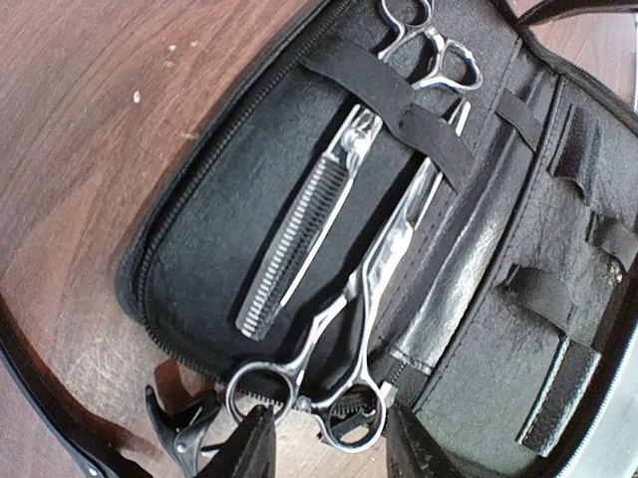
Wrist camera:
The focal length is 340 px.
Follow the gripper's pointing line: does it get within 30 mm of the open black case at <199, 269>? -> No.
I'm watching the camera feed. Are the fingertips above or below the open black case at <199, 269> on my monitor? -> Below.
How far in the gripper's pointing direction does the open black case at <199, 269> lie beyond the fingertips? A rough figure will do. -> 1 in.
